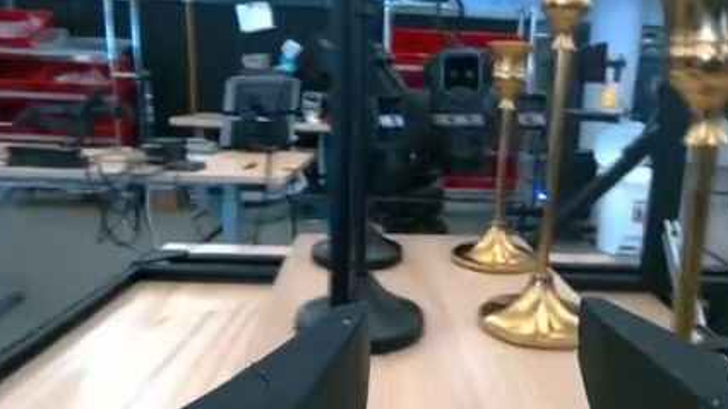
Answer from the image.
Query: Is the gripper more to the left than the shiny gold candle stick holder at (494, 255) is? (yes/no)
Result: Yes.
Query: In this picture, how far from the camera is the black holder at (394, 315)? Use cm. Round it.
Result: Approx. 29 centimetres.
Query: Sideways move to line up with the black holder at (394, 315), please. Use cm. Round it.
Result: Left: 3 centimetres.
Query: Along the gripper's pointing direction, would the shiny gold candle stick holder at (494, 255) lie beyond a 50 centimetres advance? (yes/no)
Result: No.
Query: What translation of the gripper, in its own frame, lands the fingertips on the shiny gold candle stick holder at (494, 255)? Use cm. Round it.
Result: Right: 4 centimetres / down: 11 centimetres / forward: 30 centimetres.
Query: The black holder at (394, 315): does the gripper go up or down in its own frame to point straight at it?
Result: Down.
